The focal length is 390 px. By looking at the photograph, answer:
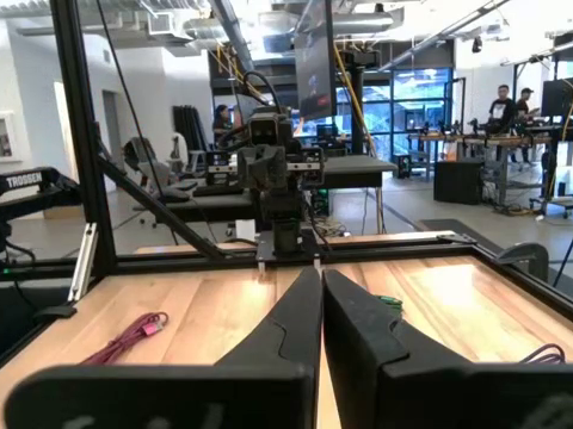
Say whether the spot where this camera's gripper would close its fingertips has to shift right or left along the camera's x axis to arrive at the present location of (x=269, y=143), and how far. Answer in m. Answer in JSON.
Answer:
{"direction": "left", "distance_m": 0.037}

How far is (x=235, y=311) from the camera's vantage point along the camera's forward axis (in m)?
0.58

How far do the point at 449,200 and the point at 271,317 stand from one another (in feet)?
18.06

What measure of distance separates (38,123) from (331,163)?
3.57m

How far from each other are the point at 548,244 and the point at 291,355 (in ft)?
12.93

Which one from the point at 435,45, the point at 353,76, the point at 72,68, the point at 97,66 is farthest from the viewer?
the point at 435,45

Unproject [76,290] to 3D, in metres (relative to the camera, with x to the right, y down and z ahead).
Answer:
(-0.356, 0.129, 0.656)

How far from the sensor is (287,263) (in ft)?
2.45

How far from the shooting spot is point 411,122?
5416 millimetres

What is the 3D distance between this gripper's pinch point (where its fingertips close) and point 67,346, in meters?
0.52

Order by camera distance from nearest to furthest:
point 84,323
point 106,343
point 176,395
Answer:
1. point 176,395
2. point 106,343
3. point 84,323

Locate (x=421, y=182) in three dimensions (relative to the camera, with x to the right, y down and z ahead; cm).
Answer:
(208.3, -48.6, 594.7)

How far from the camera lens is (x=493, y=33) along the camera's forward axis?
5007 millimetres

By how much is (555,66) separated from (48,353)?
19.324 feet

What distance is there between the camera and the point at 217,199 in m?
1.17

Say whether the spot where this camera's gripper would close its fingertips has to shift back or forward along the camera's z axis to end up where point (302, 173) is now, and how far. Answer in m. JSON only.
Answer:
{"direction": "forward", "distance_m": 0.487}

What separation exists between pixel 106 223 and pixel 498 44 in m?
5.81

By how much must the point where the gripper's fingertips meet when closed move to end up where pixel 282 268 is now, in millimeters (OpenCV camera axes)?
(-19, 85, 635)

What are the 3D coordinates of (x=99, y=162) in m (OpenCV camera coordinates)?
(-0.341, -0.095, 0.708)

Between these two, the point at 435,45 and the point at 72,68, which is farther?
the point at 435,45

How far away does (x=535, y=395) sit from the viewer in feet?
0.12

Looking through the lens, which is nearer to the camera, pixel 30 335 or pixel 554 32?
pixel 30 335

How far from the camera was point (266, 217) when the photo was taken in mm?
756

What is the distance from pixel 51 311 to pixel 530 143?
16.133 ft

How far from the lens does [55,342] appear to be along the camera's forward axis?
0.51 meters

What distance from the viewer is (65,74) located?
26.40 inches

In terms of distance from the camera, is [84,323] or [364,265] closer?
[84,323]
